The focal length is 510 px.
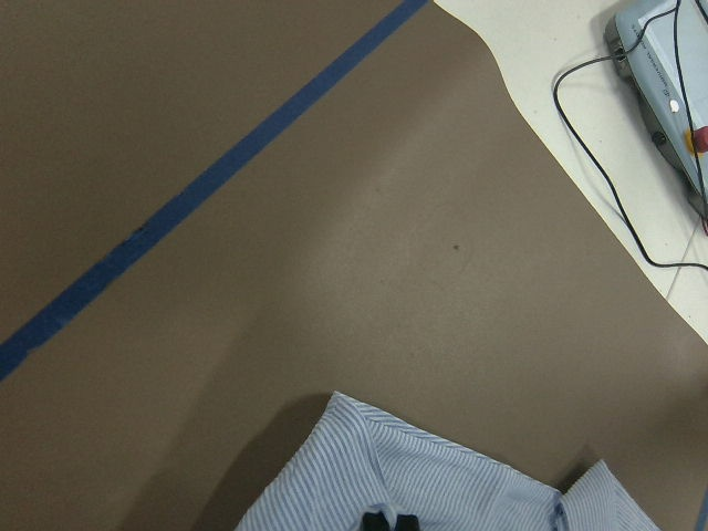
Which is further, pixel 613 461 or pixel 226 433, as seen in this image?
pixel 613 461

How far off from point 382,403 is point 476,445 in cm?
6.5

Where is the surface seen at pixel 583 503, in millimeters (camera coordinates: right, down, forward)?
(135, 139, 303)

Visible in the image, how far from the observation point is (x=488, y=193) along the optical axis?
1.069ft

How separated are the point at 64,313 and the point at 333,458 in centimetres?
12.5

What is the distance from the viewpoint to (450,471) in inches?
10.79

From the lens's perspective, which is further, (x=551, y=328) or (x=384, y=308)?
(x=551, y=328)

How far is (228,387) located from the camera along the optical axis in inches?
8.94

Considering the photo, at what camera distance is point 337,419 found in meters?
0.230

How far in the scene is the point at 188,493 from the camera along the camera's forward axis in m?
0.212

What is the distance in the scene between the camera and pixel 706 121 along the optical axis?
24.45 inches

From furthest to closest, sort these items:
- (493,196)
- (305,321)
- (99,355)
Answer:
(493,196) → (305,321) → (99,355)

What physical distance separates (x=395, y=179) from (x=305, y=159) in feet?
0.181

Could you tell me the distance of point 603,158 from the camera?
22.28 inches

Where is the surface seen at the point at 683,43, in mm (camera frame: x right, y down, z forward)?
(402, -275, 625)

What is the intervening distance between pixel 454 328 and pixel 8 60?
0.809 ft

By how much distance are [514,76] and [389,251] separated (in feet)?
1.100

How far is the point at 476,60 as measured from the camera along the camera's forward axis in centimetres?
34.0

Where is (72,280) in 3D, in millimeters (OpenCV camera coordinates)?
(-113, 5, 206)

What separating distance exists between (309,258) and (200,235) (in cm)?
5.4

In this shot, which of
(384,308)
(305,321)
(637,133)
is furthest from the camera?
(637,133)

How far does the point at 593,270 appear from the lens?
361 mm

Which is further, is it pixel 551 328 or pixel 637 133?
pixel 637 133
